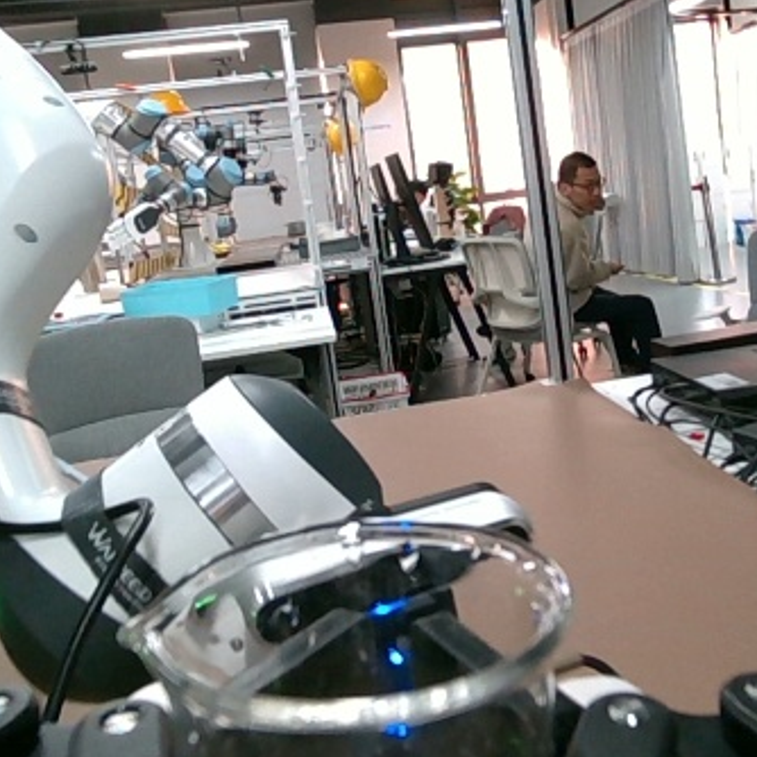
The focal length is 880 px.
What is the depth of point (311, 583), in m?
0.143
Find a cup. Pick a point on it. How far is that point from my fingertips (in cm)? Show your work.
Where the fingertips would meet: pixel (398, 629), depth ≈ 16.4 cm
Cup: pixel (352, 669), depth ≈ 13.2 cm
Forward = object depth - fingertip depth = 13.2 - 16.4 = -3.2 cm
Right of the fingertips ≈ -0.5 cm
Down from the fingertips ≈ -0.5 cm
Distance = √(forward² + right² + down²) = √((-3.2)² + (-0.5)² + (-0.5)²) = 3.3 cm
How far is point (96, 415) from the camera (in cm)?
222.5
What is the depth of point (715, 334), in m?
1.488
